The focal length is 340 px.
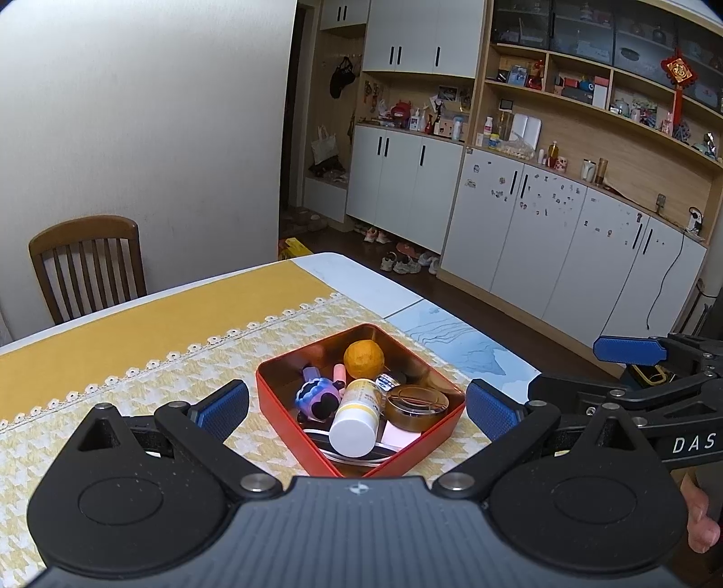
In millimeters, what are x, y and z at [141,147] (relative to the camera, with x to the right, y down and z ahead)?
(-754, -536, 912)

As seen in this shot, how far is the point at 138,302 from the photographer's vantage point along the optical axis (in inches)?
21.14

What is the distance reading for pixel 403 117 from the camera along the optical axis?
2.48 m

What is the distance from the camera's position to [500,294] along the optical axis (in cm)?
209.7

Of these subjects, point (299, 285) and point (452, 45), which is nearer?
point (299, 285)

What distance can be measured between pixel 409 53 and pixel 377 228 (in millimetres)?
1470

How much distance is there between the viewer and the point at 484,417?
11.6cm

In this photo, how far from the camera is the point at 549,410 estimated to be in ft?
0.28

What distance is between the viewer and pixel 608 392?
0.11m

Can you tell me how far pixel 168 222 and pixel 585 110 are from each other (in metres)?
2.28

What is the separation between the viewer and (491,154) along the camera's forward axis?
1.83 metres

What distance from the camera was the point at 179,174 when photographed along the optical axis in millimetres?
1073

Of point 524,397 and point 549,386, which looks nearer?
point 549,386

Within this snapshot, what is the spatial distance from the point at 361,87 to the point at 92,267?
2.36 m

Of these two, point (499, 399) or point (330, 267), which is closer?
point (499, 399)

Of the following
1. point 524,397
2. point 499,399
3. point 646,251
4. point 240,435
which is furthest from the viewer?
point 646,251

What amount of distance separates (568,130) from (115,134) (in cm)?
238.1

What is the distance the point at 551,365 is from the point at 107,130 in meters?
2.33

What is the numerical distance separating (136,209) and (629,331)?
2.50 metres

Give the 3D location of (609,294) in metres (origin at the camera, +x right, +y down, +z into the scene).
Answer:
(1.446, -0.043, 1.553)

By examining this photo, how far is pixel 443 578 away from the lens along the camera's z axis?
0.04m

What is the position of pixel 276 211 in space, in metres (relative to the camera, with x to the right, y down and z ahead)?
(-0.373, -0.409, 1.477)

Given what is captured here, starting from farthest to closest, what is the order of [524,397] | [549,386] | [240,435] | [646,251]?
[646,251], [524,397], [240,435], [549,386]
